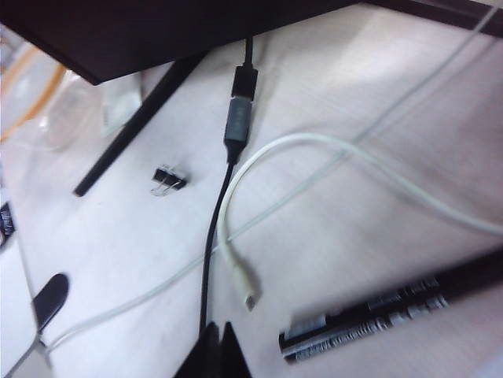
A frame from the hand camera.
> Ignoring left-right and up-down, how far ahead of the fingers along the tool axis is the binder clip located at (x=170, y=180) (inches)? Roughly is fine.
Projected onto the approach axis, the distance from the fingertips to the binder clip located at (x=170, y=180) comes to 8 in.
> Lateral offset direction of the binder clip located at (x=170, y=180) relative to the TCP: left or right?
Measured against the claw, the binder clip located at (x=170, y=180) lies left.
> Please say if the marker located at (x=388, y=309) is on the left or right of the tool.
Compared with the jaws, the marker located at (x=388, y=309) is off to the right.
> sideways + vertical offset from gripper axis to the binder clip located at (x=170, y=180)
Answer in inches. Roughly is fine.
To line the gripper up with the binder clip located at (x=170, y=180) in its own frame, it should move 3 in to the left and 3 in down.
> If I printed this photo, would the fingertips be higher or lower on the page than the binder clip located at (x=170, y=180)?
The fingertips are lower in the photo.
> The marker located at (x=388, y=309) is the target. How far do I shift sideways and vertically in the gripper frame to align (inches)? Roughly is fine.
The sideways and vertical offset from the gripper's axis to the marker located at (x=388, y=309) is 3 in to the right and 3 in down.
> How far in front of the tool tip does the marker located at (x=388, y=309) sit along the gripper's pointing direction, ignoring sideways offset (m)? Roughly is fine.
The gripper's remaining advance to be level with the marker located at (x=388, y=309) is 0.07 m.
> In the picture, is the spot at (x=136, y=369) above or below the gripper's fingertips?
In the picture, the spot at (x=136, y=369) is below the gripper's fingertips.
